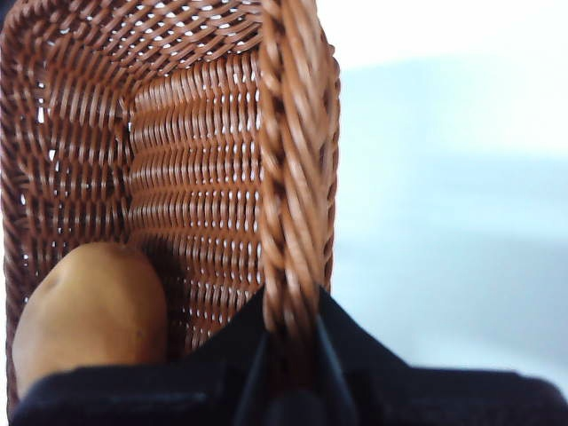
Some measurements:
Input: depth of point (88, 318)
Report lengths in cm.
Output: The camera is 16.8cm from point (88, 318).
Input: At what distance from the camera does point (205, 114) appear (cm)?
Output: 20.9cm from the camera.
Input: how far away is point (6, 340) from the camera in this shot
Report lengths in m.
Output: It's 0.197m away.
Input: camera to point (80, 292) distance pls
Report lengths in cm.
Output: 17.1cm or so.
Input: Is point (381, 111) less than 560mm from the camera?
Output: Yes.
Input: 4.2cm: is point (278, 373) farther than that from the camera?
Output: Yes.
